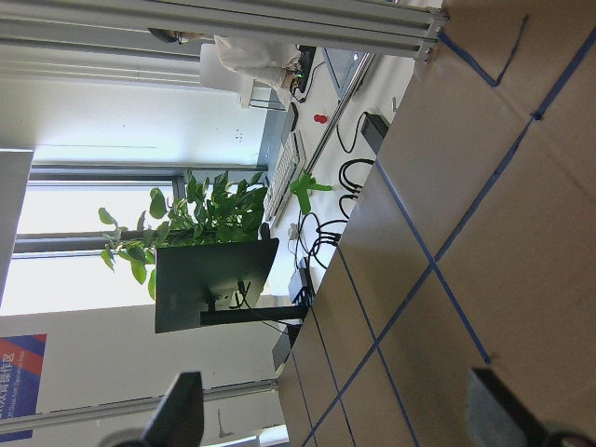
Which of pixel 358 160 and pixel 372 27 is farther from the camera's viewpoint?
pixel 358 160

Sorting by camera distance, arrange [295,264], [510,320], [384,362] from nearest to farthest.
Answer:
[510,320], [384,362], [295,264]

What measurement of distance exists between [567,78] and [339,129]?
2.269 ft

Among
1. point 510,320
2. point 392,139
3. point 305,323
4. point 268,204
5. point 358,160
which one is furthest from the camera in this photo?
point 268,204

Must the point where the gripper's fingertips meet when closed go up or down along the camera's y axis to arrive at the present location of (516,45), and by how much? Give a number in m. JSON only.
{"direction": "up", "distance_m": 0.257}

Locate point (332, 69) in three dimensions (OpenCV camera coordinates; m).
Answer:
(0.081, -0.379, 1.065)

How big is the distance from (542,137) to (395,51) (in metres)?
0.24

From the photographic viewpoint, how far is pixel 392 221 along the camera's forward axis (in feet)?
2.42

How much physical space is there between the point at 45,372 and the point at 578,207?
2.71 m

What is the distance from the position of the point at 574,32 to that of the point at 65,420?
1491 mm

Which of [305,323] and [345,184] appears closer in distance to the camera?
[345,184]

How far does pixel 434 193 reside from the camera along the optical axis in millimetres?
630

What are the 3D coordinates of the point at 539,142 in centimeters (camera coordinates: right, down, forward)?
(25.5, -8.7, 46.0)

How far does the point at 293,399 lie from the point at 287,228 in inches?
21.79

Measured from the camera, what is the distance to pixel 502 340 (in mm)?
519

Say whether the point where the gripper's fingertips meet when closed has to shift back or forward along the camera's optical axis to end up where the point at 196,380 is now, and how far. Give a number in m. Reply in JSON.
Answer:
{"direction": "back", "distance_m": 0.022}

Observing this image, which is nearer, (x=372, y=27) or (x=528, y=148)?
(x=528, y=148)

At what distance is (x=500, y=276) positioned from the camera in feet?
1.70

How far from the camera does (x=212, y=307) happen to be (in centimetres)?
132.9

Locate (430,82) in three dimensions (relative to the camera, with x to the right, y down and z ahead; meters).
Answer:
(0.190, -0.205, 0.630)

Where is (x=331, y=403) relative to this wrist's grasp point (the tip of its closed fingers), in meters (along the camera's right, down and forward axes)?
(0.062, 0.368, 0.863)

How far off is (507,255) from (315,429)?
2.684 feet

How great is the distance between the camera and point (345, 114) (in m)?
1.06

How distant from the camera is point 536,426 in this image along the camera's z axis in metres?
0.11

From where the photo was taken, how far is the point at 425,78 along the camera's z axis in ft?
2.10

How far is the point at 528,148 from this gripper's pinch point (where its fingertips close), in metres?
0.42

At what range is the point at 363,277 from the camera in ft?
2.77
